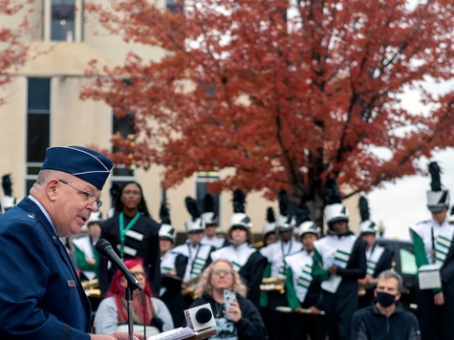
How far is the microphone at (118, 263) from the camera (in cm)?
540.2
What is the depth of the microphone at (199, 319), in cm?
607.8
